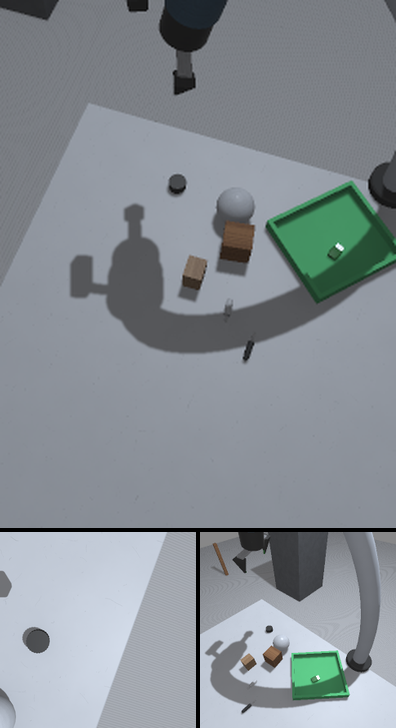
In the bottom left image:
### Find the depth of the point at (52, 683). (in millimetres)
418

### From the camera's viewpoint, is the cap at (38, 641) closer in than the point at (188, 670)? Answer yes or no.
yes

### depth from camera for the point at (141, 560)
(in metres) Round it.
0.42

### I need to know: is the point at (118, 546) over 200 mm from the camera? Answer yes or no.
yes

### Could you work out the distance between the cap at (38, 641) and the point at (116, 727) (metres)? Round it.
1.17

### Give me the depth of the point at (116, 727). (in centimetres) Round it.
145

